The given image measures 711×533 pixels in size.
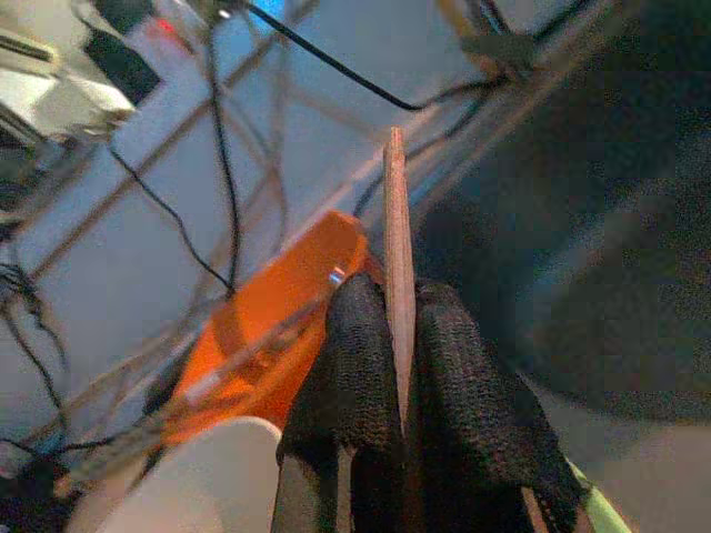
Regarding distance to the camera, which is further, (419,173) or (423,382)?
(419,173)

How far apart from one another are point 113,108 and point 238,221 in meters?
0.174

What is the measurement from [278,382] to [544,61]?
40.4cm

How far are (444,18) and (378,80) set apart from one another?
88 millimetres

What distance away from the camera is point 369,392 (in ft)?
0.205

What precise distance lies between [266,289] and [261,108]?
0.177m

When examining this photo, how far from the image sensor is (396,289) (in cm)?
8.7

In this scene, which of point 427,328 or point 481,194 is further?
point 481,194

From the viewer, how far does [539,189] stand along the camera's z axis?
0.429m

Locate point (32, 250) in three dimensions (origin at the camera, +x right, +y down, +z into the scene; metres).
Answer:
(-0.316, -0.016, 0.439)

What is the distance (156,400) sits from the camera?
0.470m

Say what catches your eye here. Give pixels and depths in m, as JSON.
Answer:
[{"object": "thin wooden stick", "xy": [397, 245], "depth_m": 0.097}]

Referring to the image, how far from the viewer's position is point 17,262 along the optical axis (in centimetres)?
43.9

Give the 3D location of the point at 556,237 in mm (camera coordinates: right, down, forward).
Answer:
(194, -29, 443)

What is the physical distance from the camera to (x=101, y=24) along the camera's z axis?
44.8 centimetres

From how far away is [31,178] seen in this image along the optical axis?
15.20 inches

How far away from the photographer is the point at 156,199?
0.442 m
